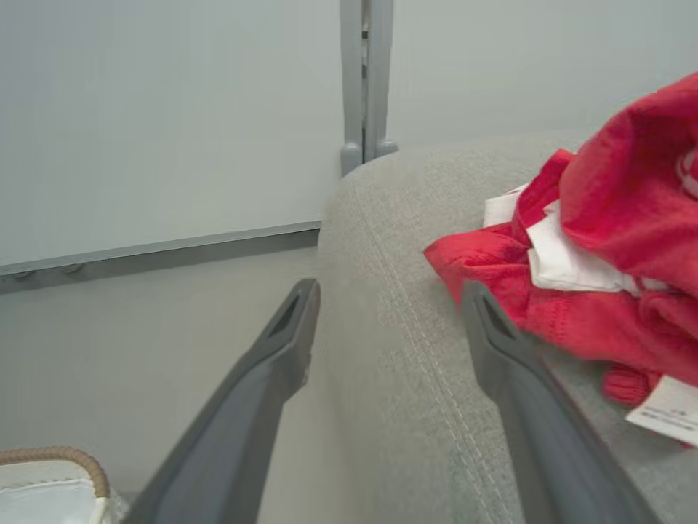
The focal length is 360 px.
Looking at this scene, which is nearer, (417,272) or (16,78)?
(417,272)

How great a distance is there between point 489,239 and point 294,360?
0.134 metres

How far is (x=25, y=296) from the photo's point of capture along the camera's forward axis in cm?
70.4

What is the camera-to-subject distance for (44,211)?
0.606m

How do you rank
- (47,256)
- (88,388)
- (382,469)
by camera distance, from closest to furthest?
(382,469) → (88,388) → (47,256)

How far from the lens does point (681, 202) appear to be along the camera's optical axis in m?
0.127

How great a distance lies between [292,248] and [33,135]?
449mm

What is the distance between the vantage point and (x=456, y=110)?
2.118 ft

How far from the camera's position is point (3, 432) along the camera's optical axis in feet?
1.680

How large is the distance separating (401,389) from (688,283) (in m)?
0.154

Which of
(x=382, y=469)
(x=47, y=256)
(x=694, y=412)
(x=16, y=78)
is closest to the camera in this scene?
(x=694, y=412)

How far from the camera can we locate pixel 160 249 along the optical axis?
2.293 feet

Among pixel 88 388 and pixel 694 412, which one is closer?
pixel 694 412

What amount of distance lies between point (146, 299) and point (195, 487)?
72.7 cm

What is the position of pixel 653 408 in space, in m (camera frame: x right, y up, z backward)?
(0.122, -0.059, -0.131)

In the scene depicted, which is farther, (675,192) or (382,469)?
(382,469)

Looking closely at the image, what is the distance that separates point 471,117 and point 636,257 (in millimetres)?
607

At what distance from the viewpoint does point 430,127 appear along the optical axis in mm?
659

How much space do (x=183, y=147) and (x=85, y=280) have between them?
36.6 centimetres

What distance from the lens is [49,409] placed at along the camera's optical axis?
21.14 inches

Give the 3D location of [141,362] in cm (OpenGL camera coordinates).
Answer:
(-33.0, -16.0, -59.2)

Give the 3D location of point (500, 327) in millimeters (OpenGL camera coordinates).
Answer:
(39, -17, -88)

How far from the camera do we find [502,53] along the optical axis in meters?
0.595
